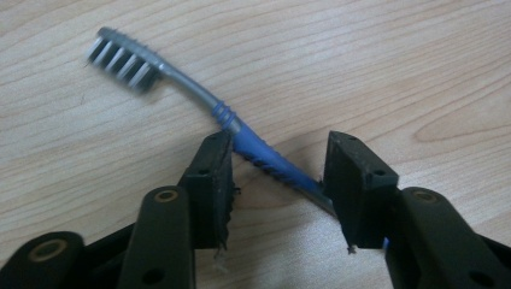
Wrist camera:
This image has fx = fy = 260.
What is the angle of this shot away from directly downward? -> 10°
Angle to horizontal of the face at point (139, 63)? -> 10°
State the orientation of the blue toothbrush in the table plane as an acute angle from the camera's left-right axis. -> 32°
